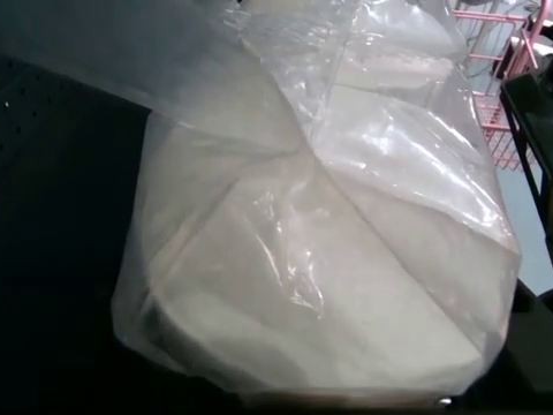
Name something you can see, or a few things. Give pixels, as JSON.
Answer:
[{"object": "pink cart", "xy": [504, 58]}]

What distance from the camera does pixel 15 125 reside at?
0.356 meters

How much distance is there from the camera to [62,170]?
35.6 cm

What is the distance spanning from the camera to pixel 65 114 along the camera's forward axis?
0.403 meters

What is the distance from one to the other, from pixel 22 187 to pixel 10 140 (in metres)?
0.050

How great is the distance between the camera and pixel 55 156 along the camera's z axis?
1.207 ft

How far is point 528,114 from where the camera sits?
507 millimetres

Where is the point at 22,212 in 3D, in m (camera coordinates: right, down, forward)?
(-0.214, 0.004, 0.318)

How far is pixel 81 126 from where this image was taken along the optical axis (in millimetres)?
394

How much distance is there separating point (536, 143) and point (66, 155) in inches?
21.34

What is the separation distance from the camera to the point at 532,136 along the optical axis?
48.0 centimetres

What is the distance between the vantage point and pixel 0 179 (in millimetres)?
334

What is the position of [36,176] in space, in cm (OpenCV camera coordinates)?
(-22.1, -2.8, 34.8)

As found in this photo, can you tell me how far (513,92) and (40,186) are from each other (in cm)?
61.0
